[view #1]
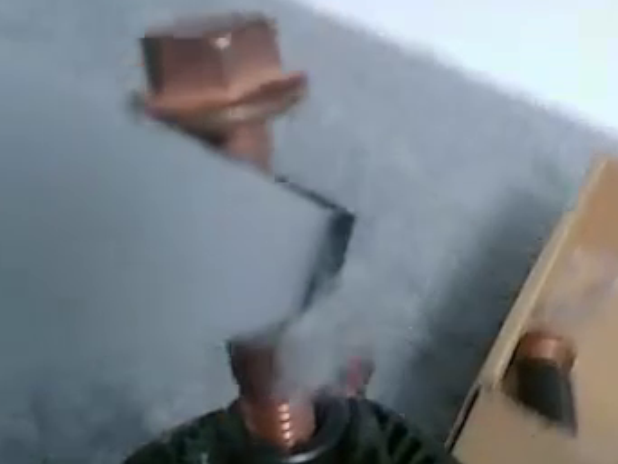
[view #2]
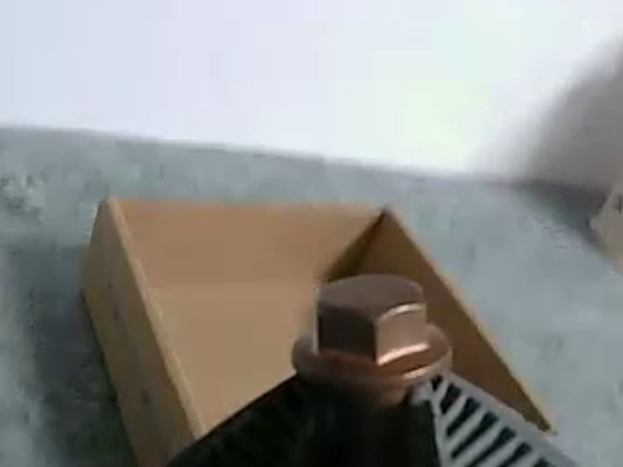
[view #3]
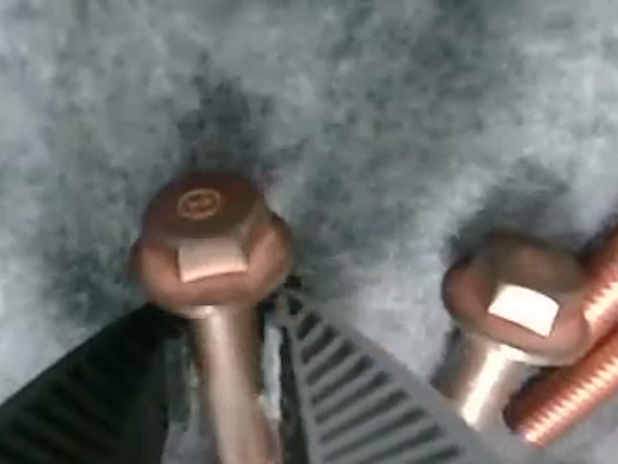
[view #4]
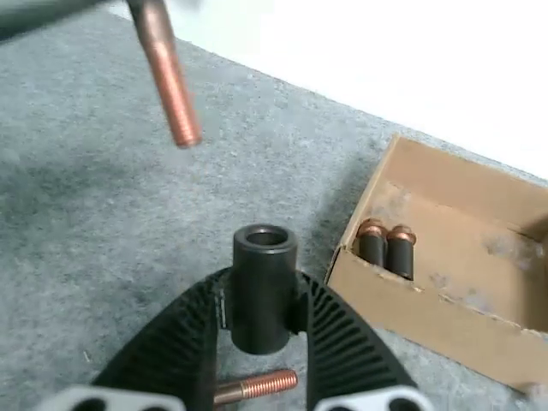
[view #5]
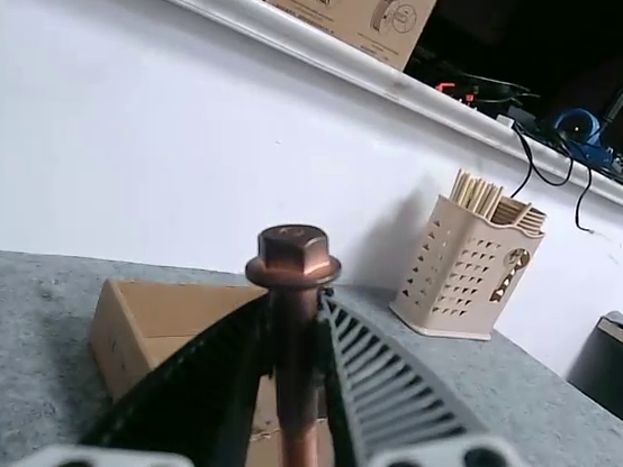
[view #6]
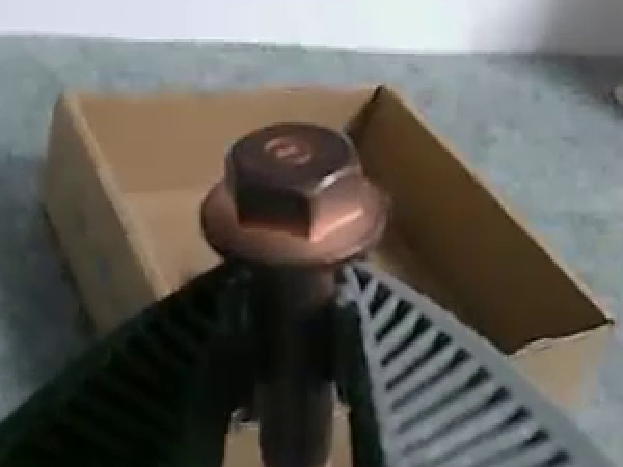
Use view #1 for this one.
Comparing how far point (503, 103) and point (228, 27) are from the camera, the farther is point (503, 103).
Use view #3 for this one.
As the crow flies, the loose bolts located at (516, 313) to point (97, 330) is 56 millimetres.
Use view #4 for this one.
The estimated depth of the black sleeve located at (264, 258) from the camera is 103 millimetres.
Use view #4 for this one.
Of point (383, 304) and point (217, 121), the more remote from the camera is point (217, 121).
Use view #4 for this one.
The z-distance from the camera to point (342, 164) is 365 millimetres.
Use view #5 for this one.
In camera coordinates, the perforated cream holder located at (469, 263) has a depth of 598 millimetres.
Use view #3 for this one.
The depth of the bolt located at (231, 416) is 115 millimetres.
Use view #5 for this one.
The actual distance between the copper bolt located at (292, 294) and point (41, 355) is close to 286 millimetres.
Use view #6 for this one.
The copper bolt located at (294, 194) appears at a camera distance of 111 millimetres.
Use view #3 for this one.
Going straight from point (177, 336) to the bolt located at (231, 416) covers 14 millimetres.
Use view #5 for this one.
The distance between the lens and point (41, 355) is 335 millimetres.
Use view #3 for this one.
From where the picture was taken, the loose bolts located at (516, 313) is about 116 millimetres away.
